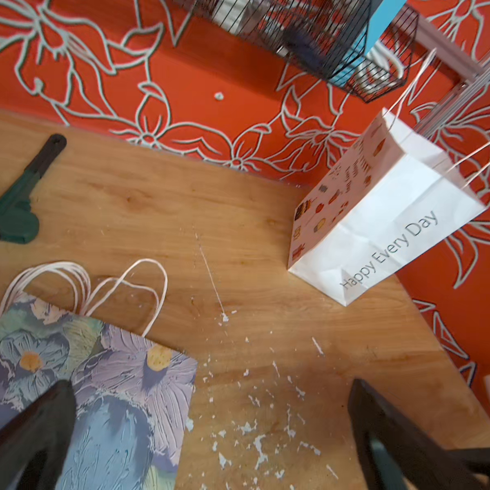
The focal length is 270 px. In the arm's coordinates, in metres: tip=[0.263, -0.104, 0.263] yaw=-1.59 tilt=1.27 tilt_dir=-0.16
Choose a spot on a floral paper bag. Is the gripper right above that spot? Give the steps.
Floral paper bag: pixel (132, 380)
Where the gripper would land: (107, 470)
Error right in the image ≈ 0.009 m
Error up in the image ≈ 0.069 m
Image right, in the arm's axes = (cos(yaw), sin(yaw)) = (cos(-1.59), sin(-1.59)) = (-0.019, -1.000)
Image up, in the arm's axes = (-sin(yaw), cos(yaw)) = (1.000, -0.019)
Move = error right * image right + error up * image up = 0.009 * (-0.019, -1.000) + 0.069 * (1.000, -0.019) = (0.069, -0.010) m
New position = tip + move = (0.263, -0.104) + (0.069, -0.010) = (0.332, -0.114) m
Length of the move = sqrt(0.069^2 + (-0.010)^2) = 0.070 m
Lined up (within 0.02 m)? 0.070 >= 0.02, so no
